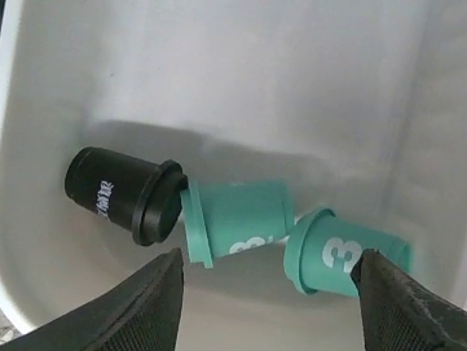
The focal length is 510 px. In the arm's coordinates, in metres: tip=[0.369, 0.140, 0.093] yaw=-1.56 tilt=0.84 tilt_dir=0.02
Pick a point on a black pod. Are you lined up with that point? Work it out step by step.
Black pod: pixel (120, 192)
Spot straight below the gripper: (266, 245)
Error right in the picture ~ -0.056 m
Error up in the picture ~ 0.022 m
Picture right, in the arm's axes = (cos(yaw), sin(yaw)) = (cos(-1.56), sin(-1.56)) = (0.011, -1.000)
Picture up, in the arm's axes = (-sin(yaw), cos(yaw)) = (1.000, 0.011)
Move = error right * picture right + error up * picture up = -0.056 * (0.011, -1.000) + 0.022 * (1.000, 0.011) = (0.021, 0.056) m
Target = tip + move = (0.369, 0.140) + (0.021, 0.056) = (0.390, 0.196) m
Distance to move = sqrt(0.021**2 + 0.056**2) = 0.060 m
Lined up (within 0.02 m)? 0.060 >= 0.02, so no
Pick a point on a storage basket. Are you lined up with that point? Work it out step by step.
Storage basket: pixel (17, 86)
Spot straight below the gripper: (266, 245)
Error right in the picture ~ -0.079 m
Error up in the picture ~ 0.056 m
Picture right, in the arm's axes = (cos(yaw), sin(yaw)) = (cos(-1.56), sin(-1.56)) = (0.011, -1.000)
Picture up, in the arm's axes = (-sin(yaw), cos(yaw)) = (1.000, 0.011)
Move = error right * picture right + error up * picture up = -0.079 * (0.011, -1.000) + 0.056 * (1.000, 0.011) = (0.055, 0.080) m
Target = tip + move = (0.369, 0.140) + (0.055, 0.080) = (0.424, 0.220) m
Distance to move = sqrt(0.055**2 + 0.080**2) = 0.097 m
Lined up (within 0.02 m)? 0.097 >= 0.02, so no
